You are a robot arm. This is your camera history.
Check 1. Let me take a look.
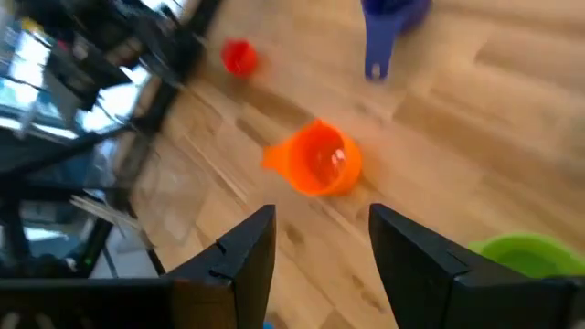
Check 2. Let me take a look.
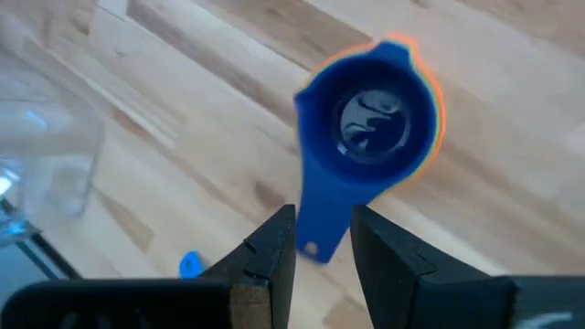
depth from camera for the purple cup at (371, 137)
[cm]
20.6
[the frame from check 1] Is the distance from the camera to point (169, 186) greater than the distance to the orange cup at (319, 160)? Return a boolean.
True
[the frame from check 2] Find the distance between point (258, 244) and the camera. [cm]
7.2
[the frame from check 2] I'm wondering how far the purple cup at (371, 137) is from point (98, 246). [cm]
35.2
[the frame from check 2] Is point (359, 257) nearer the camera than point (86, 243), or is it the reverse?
point (359, 257)
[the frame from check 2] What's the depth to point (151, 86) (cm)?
29.3
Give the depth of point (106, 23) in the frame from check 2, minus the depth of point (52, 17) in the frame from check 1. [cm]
-10.7
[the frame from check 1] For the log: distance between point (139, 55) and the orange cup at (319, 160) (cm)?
31.7
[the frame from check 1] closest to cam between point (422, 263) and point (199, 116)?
point (422, 263)
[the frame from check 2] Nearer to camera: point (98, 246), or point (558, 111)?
point (558, 111)
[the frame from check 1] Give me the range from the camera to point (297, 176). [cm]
36.9
